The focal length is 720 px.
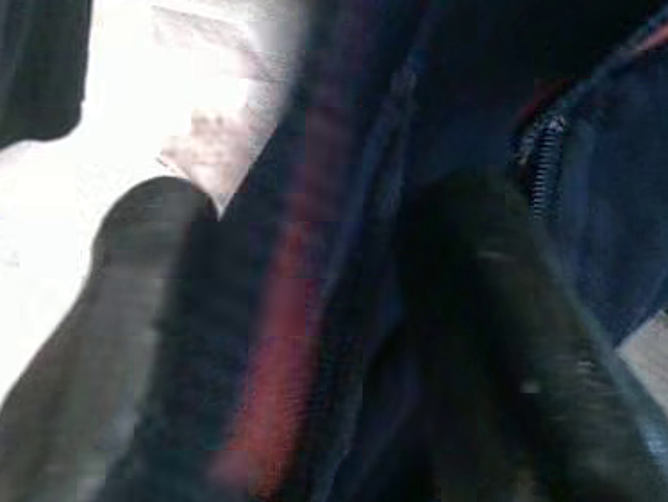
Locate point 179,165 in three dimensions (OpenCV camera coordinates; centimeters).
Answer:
(-26.1, -14.3, 118.8)

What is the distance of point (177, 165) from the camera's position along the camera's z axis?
3.897 feet

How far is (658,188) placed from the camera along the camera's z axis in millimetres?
121

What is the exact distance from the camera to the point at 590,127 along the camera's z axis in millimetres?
110

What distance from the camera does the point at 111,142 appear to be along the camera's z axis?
1.154 metres

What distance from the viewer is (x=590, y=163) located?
0.115m

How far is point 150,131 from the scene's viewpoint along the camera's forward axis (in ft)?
3.985

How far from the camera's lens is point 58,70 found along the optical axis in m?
0.843

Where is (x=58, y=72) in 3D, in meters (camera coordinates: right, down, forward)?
(-0.342, -0.221, 0.845)

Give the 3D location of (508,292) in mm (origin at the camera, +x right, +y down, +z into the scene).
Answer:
(17, 4, 75)

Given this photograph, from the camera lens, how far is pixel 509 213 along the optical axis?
3.32 inches

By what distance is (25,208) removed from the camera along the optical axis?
984mm
